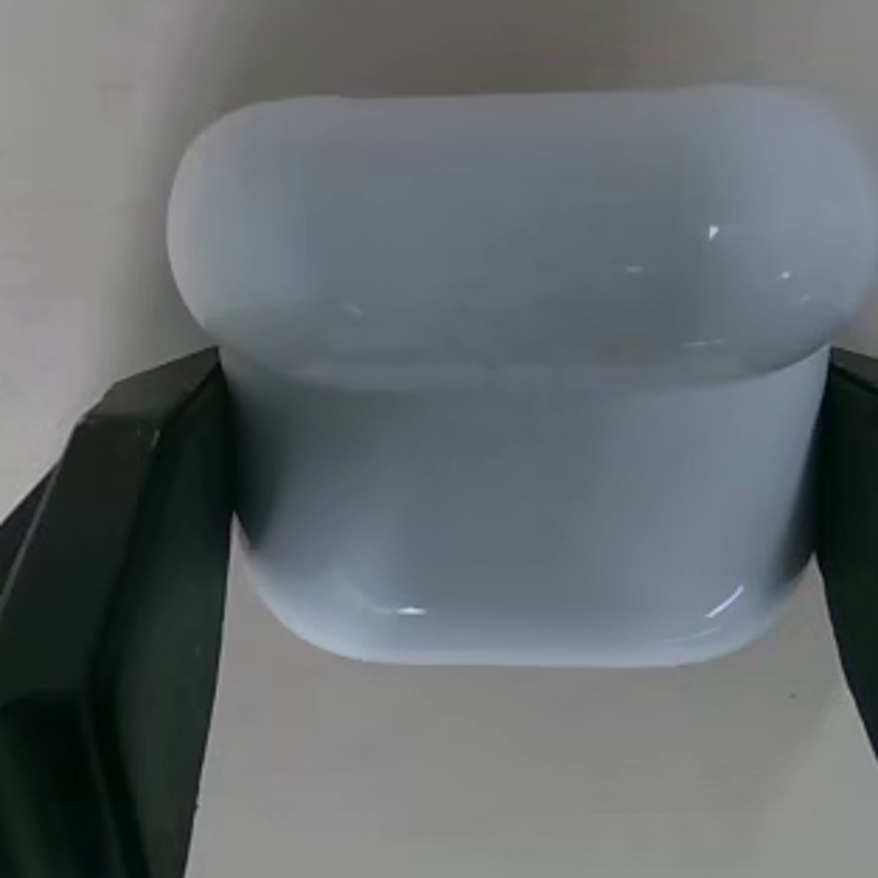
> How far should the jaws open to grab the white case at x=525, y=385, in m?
Approx. 0.047 m
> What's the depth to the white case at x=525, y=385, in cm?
Approx. 8.1 cm
